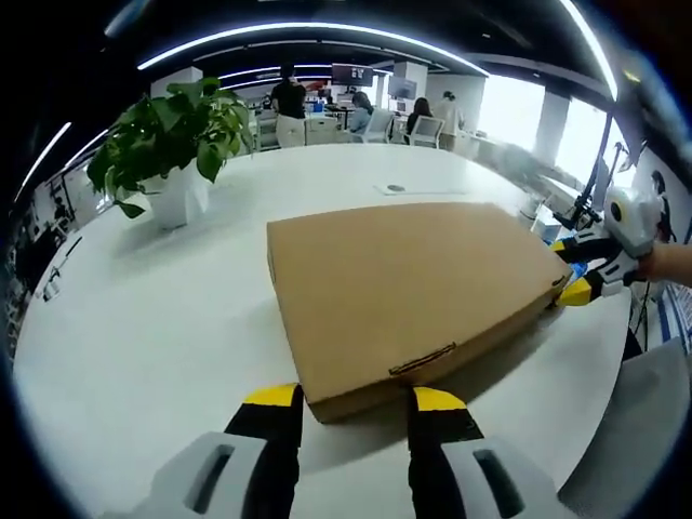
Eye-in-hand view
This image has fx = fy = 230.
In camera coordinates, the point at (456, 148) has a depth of 304.6 centimeters.
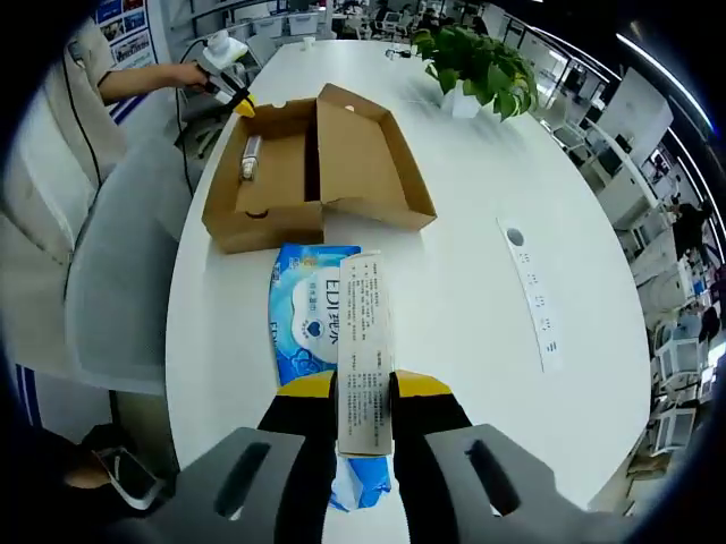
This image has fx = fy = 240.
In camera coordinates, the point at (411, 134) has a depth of 48.4 centimeters.
